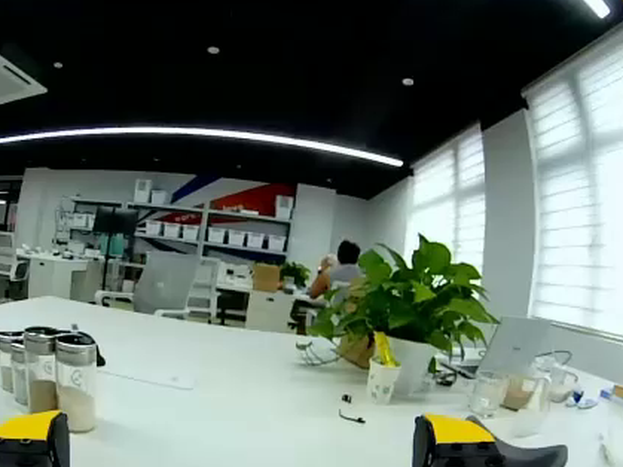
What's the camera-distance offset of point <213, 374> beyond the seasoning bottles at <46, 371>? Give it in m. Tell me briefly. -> That's about 0.341 m.
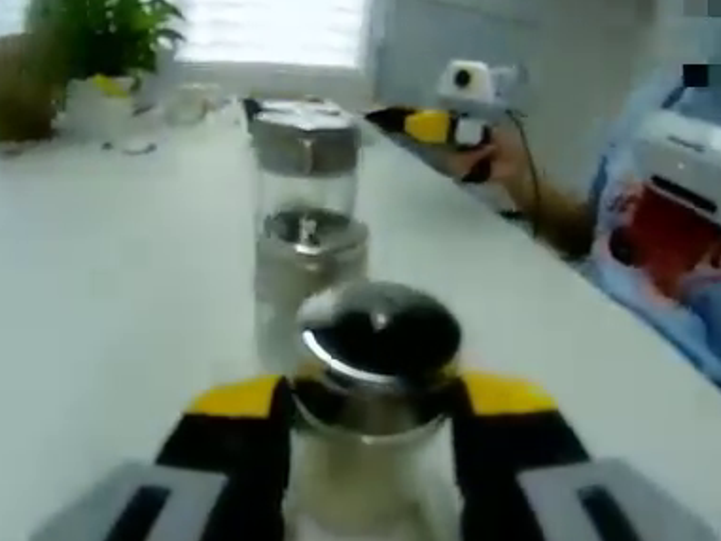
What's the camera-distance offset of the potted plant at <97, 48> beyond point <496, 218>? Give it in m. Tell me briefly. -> That's about 0.119 m.
